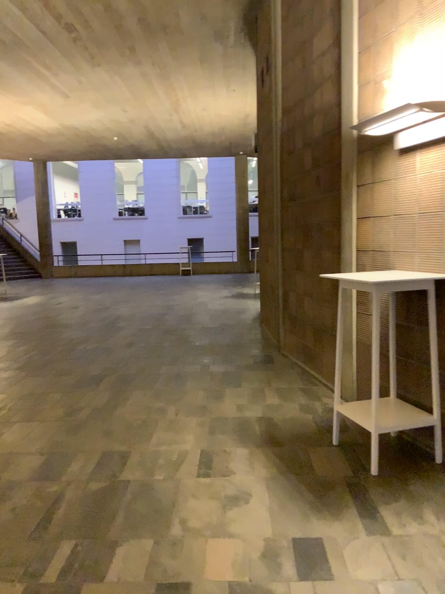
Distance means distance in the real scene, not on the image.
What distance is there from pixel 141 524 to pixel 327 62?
12.9 feet

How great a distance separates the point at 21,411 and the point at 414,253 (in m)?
3.36

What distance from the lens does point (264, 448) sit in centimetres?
336

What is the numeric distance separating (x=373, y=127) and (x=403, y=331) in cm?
139

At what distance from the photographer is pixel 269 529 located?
244 cm

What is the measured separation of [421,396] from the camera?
3.31m

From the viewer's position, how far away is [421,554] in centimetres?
222

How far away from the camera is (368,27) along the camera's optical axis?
3.68 m

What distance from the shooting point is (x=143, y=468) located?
3.09 meters

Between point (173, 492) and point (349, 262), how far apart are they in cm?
228

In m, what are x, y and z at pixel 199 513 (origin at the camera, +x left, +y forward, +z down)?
(0.12, 2.59, 1.17)

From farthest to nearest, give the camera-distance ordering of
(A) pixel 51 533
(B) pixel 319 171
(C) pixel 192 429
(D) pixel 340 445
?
(B) pixel 319 171 → (C) pixel 192 429 → (D) pixel 340 445 → (A) pixel 51 533

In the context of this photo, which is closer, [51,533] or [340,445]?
[51,533]

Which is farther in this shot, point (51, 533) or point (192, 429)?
point (192, 429)

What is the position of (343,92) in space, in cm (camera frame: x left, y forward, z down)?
(-98, 399, -160)

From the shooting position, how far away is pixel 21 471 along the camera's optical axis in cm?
310

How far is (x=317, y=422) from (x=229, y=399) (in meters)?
0.90

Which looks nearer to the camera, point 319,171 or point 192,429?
point 192,429

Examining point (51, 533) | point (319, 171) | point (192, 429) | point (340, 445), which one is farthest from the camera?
point (319, 171)

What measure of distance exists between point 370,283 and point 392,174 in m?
0.97

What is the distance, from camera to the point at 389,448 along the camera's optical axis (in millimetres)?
3318

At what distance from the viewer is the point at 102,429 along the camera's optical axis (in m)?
3.74

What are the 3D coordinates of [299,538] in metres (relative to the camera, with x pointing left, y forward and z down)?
(-0.37, 2.36, 1.18)
